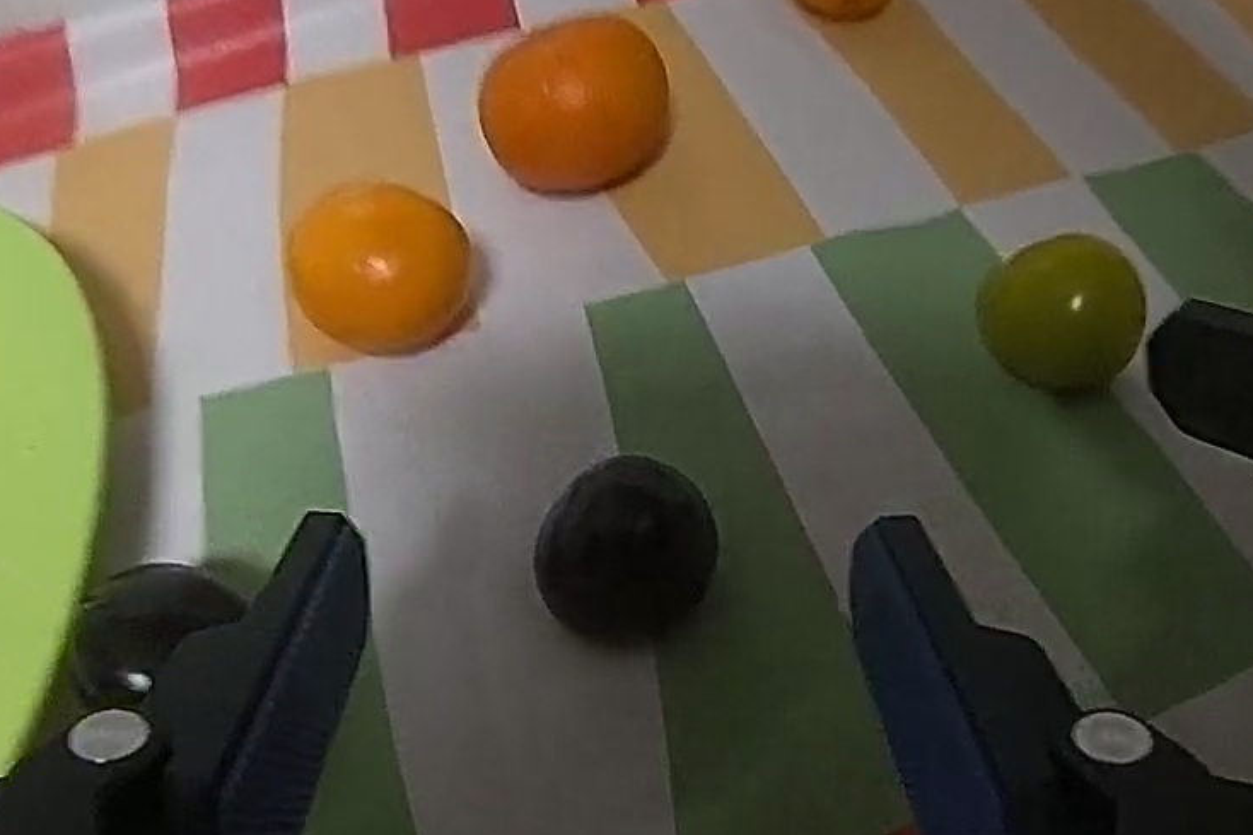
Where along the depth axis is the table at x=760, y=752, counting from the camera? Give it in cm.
roughly 13.8 centimetres
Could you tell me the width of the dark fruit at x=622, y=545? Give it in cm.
roughly 2.7 centimetres
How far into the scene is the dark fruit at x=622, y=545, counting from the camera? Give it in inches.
roughly 5.6 inches
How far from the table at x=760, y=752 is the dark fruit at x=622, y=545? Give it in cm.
roughly 3.7 centimetres
